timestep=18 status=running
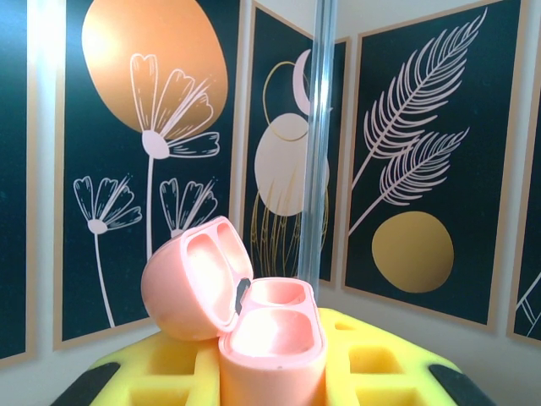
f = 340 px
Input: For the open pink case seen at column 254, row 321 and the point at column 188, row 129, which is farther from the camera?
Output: the point at column 188, row 129
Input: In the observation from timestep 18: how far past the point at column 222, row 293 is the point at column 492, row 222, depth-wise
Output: 55.2 cm
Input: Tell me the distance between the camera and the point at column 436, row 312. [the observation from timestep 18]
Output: 69.7 cm
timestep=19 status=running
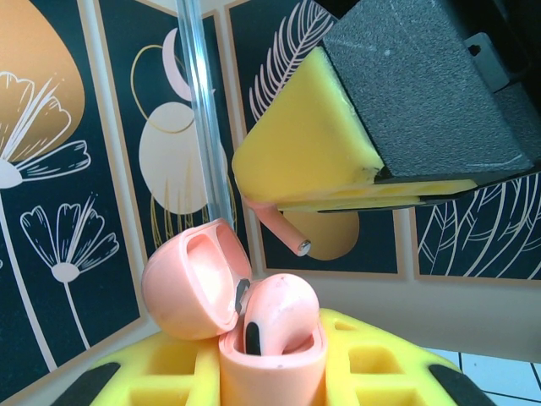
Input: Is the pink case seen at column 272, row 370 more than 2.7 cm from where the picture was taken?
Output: yes
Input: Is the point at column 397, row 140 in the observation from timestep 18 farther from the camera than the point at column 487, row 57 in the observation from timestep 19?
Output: yes
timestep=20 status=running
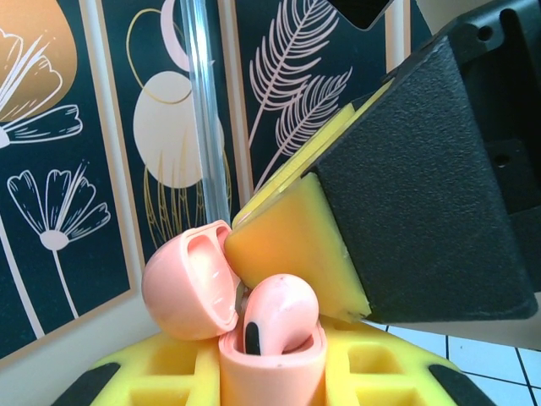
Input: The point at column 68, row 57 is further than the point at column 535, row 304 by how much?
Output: 45.2 cm
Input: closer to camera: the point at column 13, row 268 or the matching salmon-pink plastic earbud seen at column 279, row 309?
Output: the matching salmon-pink plastic earbud seen at column 279, row 309
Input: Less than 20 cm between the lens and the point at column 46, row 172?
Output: no
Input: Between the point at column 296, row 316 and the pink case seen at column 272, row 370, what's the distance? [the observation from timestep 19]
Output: 1.2 cm
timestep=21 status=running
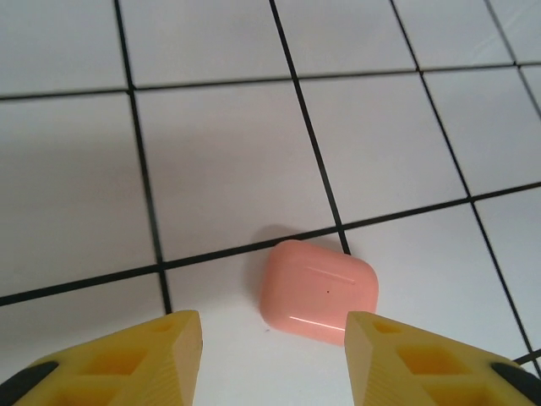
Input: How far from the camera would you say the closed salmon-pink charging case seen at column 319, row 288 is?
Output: 15.9 cm
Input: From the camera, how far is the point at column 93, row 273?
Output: 15.6 cm
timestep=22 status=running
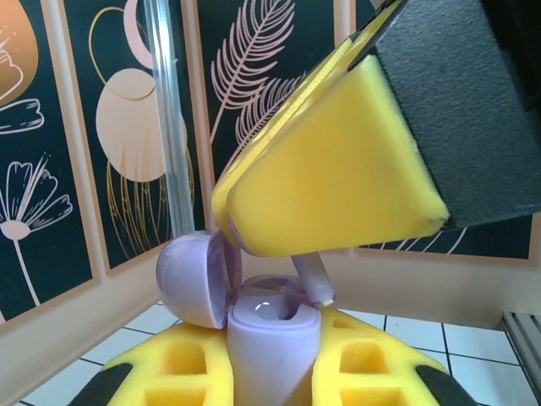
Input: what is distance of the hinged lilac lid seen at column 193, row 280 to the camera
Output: 6.9 cm
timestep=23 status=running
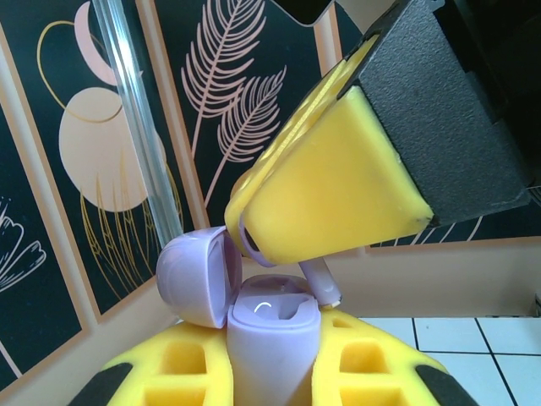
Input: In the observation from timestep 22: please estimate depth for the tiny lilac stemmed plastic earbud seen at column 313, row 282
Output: 7.4 cm
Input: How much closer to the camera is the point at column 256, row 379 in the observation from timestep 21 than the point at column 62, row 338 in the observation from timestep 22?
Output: 43.5 cm
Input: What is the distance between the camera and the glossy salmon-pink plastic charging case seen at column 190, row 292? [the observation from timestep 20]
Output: 7.0 cm
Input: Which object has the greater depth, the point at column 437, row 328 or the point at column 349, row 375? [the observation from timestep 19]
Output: the point at column 437, row 328
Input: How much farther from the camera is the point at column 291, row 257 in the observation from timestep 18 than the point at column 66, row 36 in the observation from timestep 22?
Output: 27.3 cm
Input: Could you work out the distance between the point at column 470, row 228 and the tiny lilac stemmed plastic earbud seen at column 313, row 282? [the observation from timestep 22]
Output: 68.1 cm
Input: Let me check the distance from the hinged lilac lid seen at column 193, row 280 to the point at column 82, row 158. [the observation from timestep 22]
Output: 66.0 cm
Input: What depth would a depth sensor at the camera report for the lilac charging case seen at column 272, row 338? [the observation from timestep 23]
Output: 6.3 cm
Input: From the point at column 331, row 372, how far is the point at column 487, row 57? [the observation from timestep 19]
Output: 8.3 cm
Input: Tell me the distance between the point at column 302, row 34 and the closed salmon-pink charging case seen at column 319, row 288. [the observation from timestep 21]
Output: 17.0 cm
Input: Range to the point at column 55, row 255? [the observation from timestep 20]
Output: 50.6 cm
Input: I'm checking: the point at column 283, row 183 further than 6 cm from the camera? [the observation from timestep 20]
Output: yes
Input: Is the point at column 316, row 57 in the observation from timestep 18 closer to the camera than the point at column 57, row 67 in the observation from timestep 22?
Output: no
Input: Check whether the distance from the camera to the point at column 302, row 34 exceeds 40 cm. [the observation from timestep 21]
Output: no
